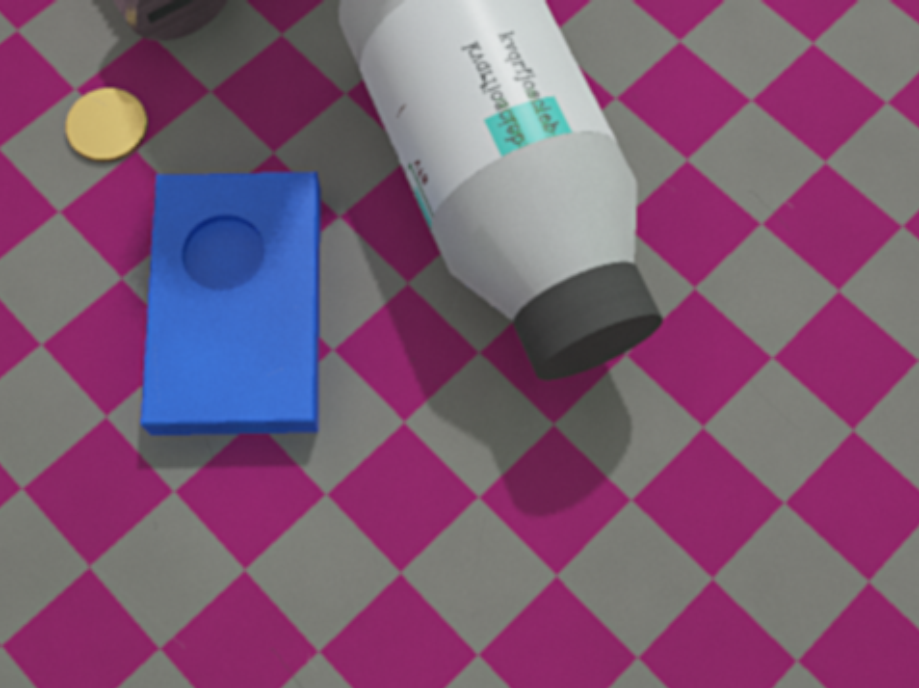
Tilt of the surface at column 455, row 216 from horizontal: 59°
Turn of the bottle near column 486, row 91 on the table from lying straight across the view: 67°
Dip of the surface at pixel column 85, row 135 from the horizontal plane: 0°
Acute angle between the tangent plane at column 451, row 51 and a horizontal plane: 18°
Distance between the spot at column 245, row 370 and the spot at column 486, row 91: 83 millimeters
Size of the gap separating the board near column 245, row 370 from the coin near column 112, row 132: 14 millimeters
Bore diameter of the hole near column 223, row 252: 20 millimeters
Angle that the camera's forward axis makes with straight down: 19°
